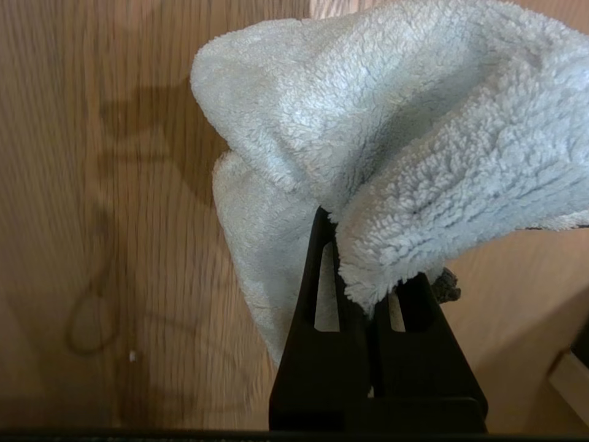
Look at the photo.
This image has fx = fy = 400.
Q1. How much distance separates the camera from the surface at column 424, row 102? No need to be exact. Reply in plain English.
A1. Roughly 0.10m from the viewpoint.

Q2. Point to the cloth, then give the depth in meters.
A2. column 451, row 135, 0.08m

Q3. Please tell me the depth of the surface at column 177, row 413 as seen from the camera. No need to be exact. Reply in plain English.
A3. Approximately 0.48m.

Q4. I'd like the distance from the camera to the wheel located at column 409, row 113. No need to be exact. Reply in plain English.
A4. No wheel in view, so I can't say.

